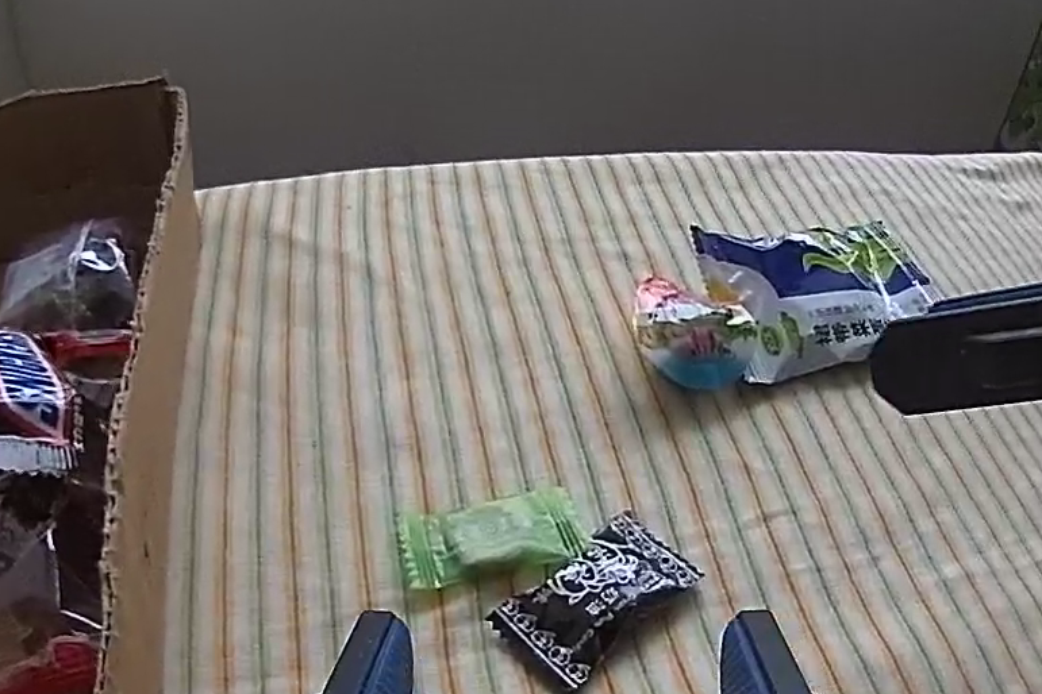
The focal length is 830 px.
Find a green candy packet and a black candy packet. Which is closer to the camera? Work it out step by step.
Green candy packet: at (533, 528), depth ≈ 21.4 cm
Black candy packet: at (564, 625), depth ≈ 19.2 cm
Compare the depths: 19.2 < 21.4
Answer: black candy packet
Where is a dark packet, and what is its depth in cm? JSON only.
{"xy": [15, 405], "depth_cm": 14.7}
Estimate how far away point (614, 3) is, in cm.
70.6
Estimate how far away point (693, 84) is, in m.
0.793
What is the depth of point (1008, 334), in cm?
13.4
